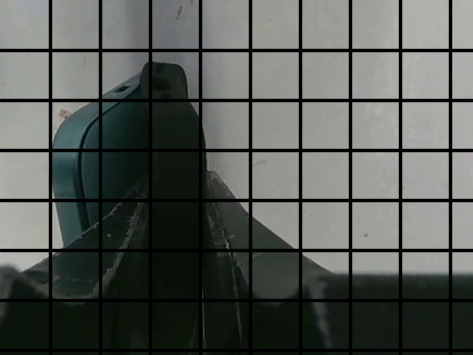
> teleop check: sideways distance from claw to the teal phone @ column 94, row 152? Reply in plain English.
2.1 centimeters to the left, approximately.
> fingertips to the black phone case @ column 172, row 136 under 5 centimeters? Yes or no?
Yes
